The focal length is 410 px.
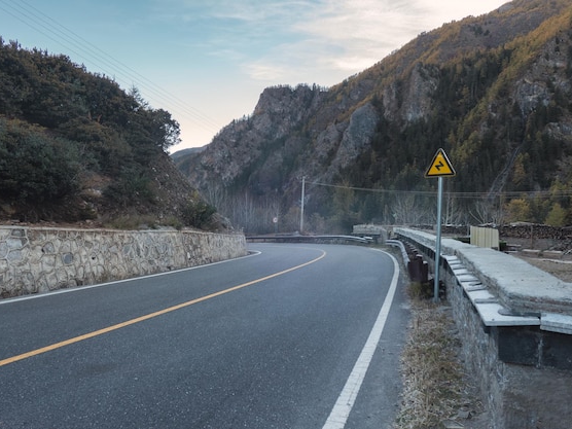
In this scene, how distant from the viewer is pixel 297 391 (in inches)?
141

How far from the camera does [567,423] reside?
2.50 m

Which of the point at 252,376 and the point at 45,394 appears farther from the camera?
the point at 252,376

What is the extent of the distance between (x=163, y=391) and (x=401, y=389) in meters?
2.12

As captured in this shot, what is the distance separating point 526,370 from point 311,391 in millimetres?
1706

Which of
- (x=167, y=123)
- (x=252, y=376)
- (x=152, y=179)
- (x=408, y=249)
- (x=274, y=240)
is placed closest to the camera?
(x=252, y=376)

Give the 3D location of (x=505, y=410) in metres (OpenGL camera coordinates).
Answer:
(1.41, -1.26, -2.68)

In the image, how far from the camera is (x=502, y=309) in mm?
3002

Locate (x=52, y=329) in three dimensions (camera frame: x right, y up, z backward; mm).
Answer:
(-2835, -1401, -4917)

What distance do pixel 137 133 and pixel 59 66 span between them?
533cm

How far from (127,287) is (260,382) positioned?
5520 millimetres

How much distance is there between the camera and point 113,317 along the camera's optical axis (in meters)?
5.67

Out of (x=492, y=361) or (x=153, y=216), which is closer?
(x=492, y=361)

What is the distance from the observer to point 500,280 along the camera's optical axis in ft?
11.5

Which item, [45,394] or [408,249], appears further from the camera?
[408,249]

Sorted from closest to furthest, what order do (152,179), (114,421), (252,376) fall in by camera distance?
(114,421) < (252,376) < (152,179)

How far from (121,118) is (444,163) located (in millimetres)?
19125

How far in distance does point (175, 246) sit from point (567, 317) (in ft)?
36.3

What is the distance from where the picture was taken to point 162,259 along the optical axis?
11577 mm

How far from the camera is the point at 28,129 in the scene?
13779mm

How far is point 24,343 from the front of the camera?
4347mm

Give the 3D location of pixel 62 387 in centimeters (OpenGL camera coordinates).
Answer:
(-183, -141, -330)

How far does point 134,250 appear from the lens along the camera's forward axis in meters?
10.4
